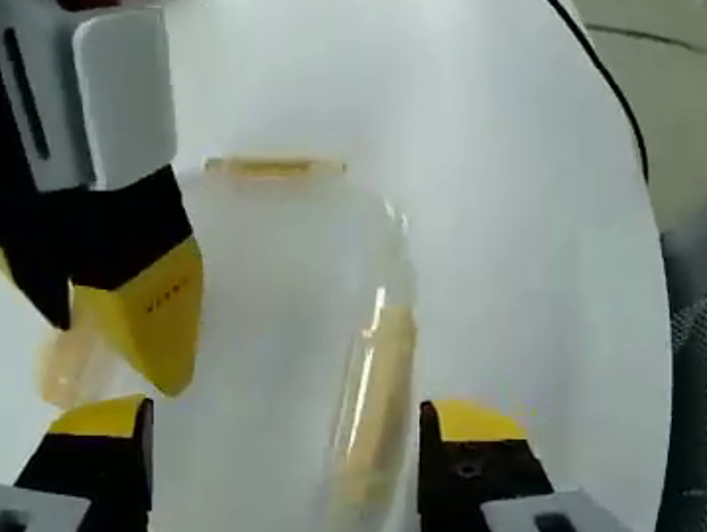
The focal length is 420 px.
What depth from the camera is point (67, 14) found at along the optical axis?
1.95 inches

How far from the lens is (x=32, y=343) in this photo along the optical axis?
224 mm

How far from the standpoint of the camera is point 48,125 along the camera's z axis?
58mm

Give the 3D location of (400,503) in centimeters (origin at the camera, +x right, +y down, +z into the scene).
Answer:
(2.5, 10.6, 16.5)

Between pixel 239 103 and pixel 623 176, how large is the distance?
0.929ft

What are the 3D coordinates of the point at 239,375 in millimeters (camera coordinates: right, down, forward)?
(-56, 57, 201)

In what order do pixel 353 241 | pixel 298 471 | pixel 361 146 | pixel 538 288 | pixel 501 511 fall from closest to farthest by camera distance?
1. pixel 501 511
2. pixel 298 471
3. pixel 538 288
4. pixel 353 241
5. pixel 361 146

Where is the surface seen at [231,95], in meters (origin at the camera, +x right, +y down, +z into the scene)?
(-0.096, -0.136, 0.304)

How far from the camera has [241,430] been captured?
0.618ft

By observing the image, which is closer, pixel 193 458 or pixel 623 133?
pixel 193 458

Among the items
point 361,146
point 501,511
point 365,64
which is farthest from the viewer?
point 365,64

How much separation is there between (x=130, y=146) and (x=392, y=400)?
0.513ft

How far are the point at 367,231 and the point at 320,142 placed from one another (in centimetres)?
7.7

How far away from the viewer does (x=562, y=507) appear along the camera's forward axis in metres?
0.060

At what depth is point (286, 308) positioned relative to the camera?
0.216 m

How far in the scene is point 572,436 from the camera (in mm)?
166

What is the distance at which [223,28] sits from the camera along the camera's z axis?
0.362m

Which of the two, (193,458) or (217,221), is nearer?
(193,458)

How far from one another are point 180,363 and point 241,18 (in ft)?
1.272

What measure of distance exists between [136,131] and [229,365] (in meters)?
0.158

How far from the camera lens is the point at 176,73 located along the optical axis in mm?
337

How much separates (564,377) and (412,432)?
0.252ft

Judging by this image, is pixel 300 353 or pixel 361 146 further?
pixel 361 146
